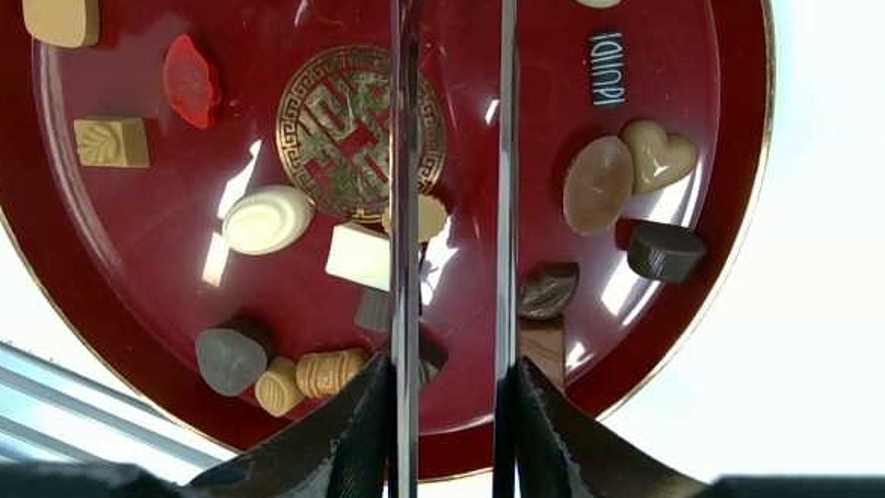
(1) In a left-to-right mirrored copy of this picture, which half holds the tan square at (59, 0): right or left?
a: right b: left
Solution: a
(2) In the camera's view, would moving the gripper a little to the left bring it sideways nearer to the tan square?
a: yes b: no
Solution: a
